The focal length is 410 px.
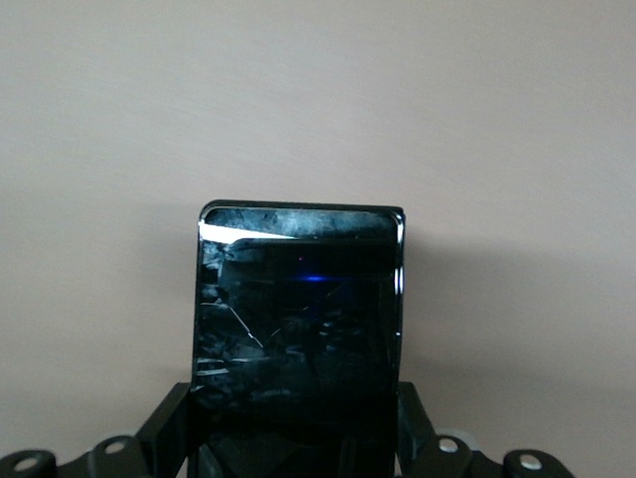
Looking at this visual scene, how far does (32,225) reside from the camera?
19.3cm

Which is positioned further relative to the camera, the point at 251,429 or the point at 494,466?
the point at 251,429

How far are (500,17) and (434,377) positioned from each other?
169mm

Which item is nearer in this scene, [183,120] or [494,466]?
[494,466]

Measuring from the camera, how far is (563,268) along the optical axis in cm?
19.3

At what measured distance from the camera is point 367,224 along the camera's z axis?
5.20 inches

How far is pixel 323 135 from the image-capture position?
0.187m

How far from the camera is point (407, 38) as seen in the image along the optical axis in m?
0.182

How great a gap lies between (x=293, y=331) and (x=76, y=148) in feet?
0.455

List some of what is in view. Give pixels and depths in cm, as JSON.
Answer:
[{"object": "long slim black phone", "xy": [297, 346], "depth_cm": 13.1}]

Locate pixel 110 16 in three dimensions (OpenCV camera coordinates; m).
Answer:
(-0.092, -0.099, 0.182)

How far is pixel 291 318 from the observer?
13.1cm

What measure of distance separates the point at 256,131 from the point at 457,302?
125 millimetres

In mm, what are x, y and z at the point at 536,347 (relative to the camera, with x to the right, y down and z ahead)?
(107, 53, 198)

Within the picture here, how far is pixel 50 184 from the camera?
191mm

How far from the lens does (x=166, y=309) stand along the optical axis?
0.198 m

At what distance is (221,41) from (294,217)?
4.01 inches

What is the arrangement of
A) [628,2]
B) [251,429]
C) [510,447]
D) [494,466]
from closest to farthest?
[494,466], [251,429], [628,2], [510,447]
